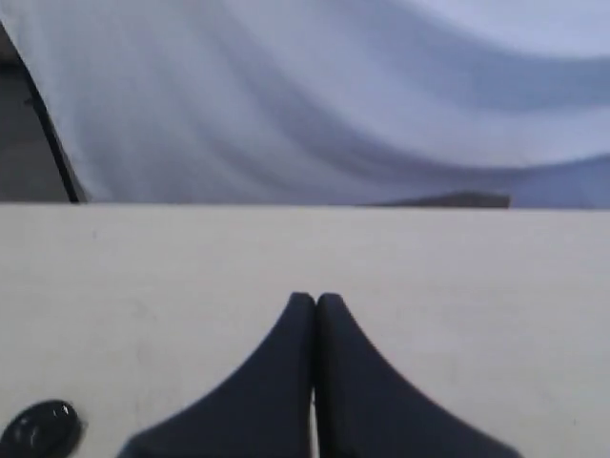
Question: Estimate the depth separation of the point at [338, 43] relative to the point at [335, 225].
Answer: 28.0 centimetres.

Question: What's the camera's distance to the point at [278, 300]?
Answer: 53.5 centimetres.

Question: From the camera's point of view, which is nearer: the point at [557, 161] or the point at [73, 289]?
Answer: The point at [73, 289].

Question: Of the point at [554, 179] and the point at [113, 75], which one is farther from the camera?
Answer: The point at [554, 179].

